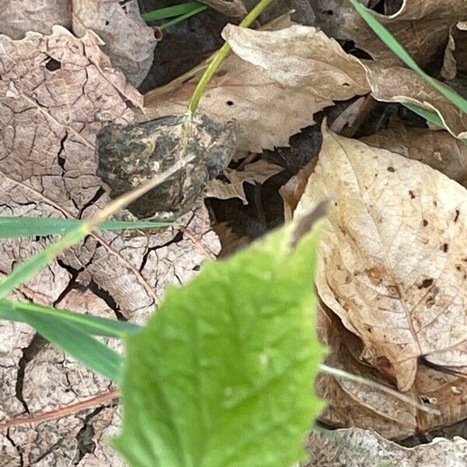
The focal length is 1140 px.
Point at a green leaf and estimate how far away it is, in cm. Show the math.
Pixel: (75, 342)
Edge pixels: (3, 305), (120, 370)
Span in pixels = sqrt((120 - 3)**2 + (370 - 305)**2) = 134 px
Actual span ~ 2.7 cm
Depth = focal length * actual span / span in pixels = 1140 * 2.7 / 134 = 23.0 cm
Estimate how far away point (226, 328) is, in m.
0.173
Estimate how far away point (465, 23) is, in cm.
30.0
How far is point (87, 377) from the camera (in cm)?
27.8
